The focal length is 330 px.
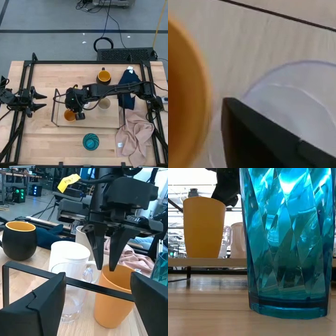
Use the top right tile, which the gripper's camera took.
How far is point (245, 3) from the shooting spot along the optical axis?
27.1 centimetres

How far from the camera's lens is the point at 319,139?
0.221 meters

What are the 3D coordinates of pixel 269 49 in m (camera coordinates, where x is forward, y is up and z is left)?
(0.228, 0.023, -0.010)

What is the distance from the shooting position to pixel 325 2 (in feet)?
0.954

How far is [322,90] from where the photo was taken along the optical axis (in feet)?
0.765

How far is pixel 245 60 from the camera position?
0.729ft

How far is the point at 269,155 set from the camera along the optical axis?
73mm

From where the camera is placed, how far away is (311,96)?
0.751ft

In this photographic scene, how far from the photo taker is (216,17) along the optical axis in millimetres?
222

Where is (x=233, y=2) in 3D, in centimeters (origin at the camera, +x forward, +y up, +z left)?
(26.3, 6.6, 1.5)

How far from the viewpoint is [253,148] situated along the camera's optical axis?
81 mm

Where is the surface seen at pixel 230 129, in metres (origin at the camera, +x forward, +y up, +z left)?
(0.095, -0.013, 0.006)
